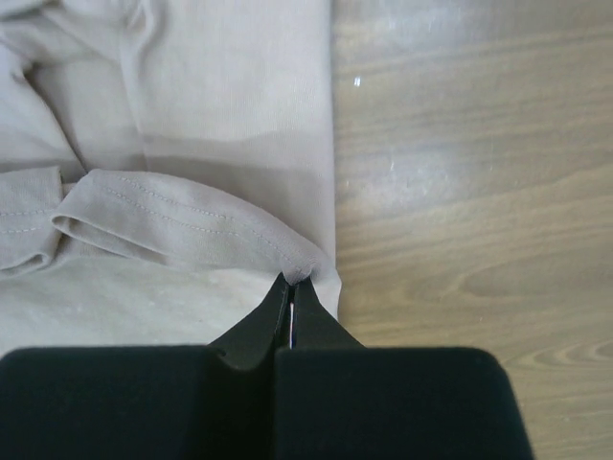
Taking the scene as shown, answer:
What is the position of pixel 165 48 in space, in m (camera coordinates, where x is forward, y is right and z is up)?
(0.150, -0.058, 0.074)

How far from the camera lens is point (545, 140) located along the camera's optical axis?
0.184m

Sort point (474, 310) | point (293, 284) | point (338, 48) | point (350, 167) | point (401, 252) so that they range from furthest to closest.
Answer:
point (474, 310)
point (401, 252)
point (350, 167)
point (338, 48)
point (293, 284)

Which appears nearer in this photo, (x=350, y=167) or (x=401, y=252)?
(x=350, y=167)

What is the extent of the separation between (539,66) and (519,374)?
0.197 meters

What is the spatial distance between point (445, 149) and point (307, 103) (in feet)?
0.236

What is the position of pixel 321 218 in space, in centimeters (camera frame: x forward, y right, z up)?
(19.0, 0.6, 0.7)

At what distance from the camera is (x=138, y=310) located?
0.646ft

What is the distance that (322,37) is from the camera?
15.7 centimetres

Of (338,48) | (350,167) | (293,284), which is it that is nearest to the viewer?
(293,284)

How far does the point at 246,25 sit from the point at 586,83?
0.514 ft

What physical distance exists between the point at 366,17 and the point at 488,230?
0.125 m

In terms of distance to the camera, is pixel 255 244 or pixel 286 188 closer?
pixel 255 244

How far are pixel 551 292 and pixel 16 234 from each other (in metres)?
0.279

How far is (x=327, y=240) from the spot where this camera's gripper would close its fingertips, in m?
0.052

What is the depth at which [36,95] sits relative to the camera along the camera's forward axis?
0.153 metres

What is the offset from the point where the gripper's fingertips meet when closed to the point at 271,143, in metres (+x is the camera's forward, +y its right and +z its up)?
(0.023, -0.011, 0.060)

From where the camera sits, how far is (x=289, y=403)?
3.2 centimetres

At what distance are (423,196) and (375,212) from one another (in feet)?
0.084

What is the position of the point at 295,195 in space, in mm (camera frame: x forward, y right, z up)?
(183, -7, 17)

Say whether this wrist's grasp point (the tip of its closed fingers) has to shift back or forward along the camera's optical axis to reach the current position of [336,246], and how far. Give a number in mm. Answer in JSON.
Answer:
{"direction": "forward", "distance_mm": 55}

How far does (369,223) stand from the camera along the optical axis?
199 mm

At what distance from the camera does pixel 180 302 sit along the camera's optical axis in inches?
7.75

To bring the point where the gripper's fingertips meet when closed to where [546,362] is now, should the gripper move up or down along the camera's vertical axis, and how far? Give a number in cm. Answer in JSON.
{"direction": "down", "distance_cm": 6.9}

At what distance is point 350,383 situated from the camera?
0.105 feet

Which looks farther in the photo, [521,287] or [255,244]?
[521,287]

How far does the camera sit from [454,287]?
8.66 inches
